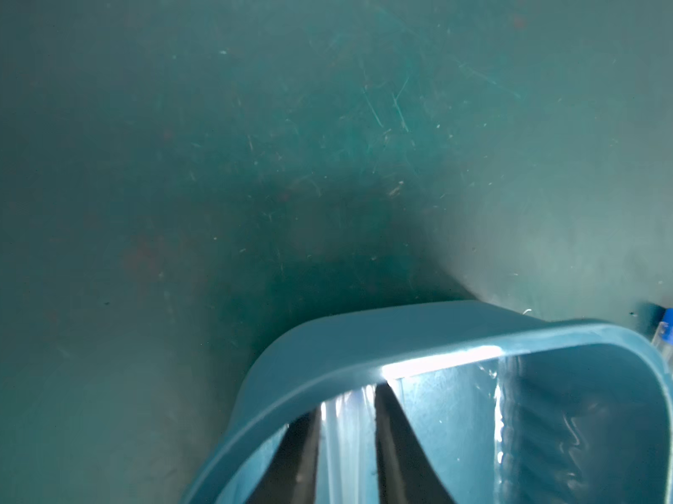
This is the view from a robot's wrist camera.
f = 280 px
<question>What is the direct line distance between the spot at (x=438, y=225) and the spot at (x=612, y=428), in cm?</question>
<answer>10.2 cm</answer>
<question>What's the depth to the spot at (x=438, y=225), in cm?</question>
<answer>13.6 cm</answer>
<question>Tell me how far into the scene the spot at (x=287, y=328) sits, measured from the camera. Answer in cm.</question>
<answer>12.7 cm</answer>
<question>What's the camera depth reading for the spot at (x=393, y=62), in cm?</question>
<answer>12.1 cm</answer>
